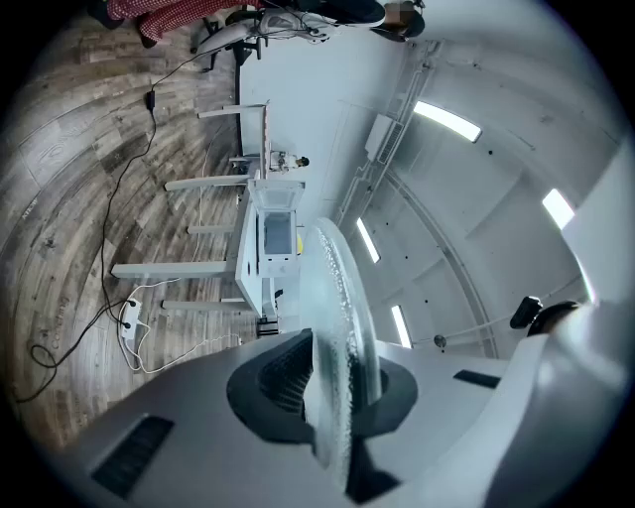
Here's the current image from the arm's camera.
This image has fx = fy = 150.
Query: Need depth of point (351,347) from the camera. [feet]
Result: 0.2 ft.
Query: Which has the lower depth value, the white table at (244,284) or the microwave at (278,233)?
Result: The white table.
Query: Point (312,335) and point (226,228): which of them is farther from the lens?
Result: Point (226,228).
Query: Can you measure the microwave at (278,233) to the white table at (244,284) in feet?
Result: 2.1 ft.
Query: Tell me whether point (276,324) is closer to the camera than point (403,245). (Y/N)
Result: N.
